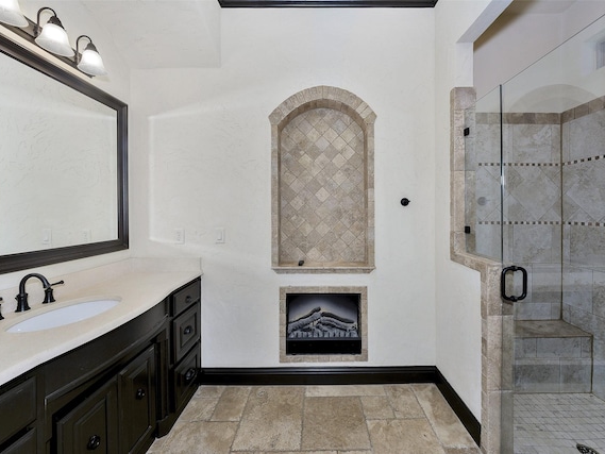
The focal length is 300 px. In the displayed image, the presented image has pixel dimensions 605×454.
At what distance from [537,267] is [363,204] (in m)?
1.34

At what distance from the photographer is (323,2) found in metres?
2.40

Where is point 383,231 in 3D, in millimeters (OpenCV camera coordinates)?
(663, 34, 2409)

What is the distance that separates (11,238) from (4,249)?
59 millimetres

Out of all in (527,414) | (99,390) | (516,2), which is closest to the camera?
(99,390)

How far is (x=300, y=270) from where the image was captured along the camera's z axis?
2.42 meters

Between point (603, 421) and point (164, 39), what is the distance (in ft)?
12.4

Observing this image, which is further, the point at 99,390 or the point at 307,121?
the point at 307,121

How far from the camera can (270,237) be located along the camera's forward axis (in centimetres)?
246

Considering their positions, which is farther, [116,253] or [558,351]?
[116,253]

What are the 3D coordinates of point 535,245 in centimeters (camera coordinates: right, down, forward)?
(147, 11, 182)

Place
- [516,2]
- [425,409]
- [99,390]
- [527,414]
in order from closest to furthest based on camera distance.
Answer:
[99,390]
[527,414]
[425,409]
[516,2]

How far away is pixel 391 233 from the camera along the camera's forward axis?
2406mm

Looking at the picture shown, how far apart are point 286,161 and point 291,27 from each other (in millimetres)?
1066

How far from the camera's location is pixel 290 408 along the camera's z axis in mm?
2135

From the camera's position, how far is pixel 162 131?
8.16 feet

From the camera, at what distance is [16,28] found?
1.58 m

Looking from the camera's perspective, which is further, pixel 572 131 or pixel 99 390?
pixel 572 131

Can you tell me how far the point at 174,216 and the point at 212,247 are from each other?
1.30 ft

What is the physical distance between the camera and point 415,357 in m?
2.41

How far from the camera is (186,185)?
8.16 feet

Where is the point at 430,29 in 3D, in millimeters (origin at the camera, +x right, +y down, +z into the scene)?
(1039, -1605, 2380)

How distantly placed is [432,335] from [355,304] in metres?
0.66
